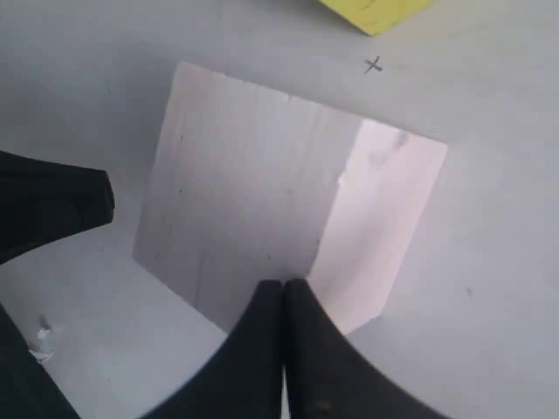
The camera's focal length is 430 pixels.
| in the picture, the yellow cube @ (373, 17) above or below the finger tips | above |
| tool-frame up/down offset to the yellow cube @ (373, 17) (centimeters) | up 7.9 |
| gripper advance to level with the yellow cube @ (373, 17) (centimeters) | 9.1 |
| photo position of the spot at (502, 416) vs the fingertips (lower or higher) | lower |
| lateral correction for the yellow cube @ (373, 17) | right |
